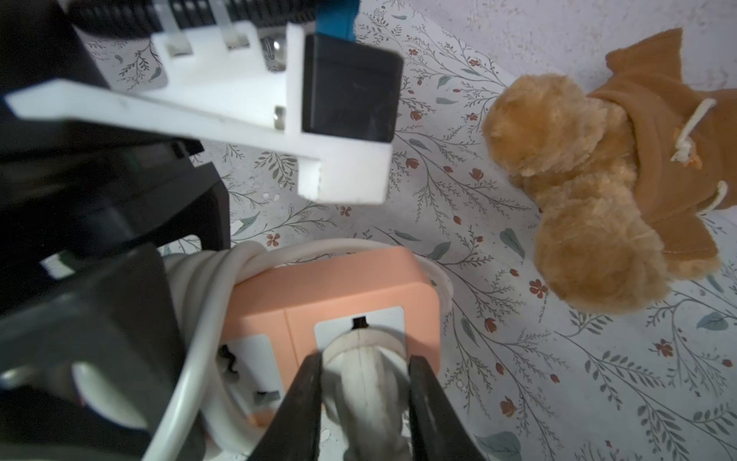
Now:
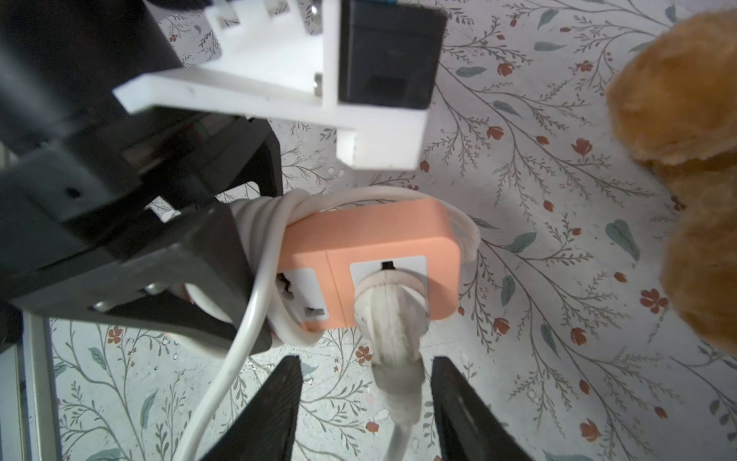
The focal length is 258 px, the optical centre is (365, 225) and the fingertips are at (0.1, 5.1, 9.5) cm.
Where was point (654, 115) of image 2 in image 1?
[509, 139]
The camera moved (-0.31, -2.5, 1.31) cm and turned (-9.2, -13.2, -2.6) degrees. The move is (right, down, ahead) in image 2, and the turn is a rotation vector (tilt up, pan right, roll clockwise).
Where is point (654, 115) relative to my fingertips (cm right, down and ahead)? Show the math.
Same point in image 1: (509, 139)
Lens distortion: small
Corrected for the turn = (509, 139) rotated by (9.2, 13.2, 2.6) degrees = (623, 78)
Shift in y = 78 - 115 = -37 px
Pixels from centre = 78 - 225 = -147 px
Depth = (focal length × move down - pixels from centre × move ahead) / shift = (258 × (-2.5) - (-147) × 1.31) / (-37) = (-645 - (-192.57)) / (-37) = -452.43 / (-37) = 12.2 cm
Right of the camera ≈ 13.7 cm
Down from the camera ≈ -4.9 cm
Offset = (right, down, depth) - fingertips = (13.7, -4.9, 12.2) - (0.1, 5.1, 9.5) = (13.6, -10.0, 2.7) cm
Between the fingers? no
